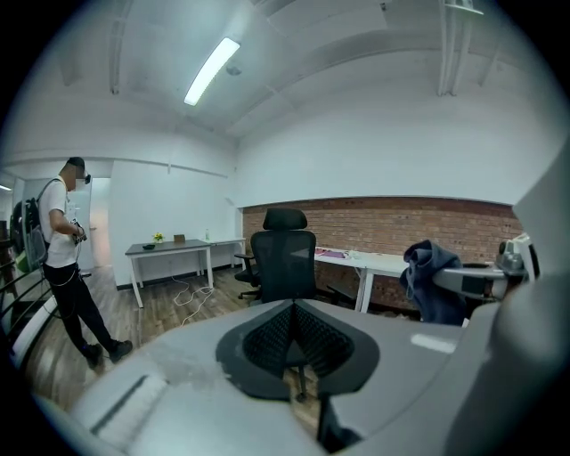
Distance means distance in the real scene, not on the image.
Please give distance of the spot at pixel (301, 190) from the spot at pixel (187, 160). 227 cm
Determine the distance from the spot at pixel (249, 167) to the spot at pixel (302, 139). 127 cm
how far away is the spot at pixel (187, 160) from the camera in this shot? 202 cm
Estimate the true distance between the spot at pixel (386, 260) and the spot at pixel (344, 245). 61 cm
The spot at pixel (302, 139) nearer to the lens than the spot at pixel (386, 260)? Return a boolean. false
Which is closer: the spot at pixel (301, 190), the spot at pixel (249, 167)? the spot at pixel (301, 190)
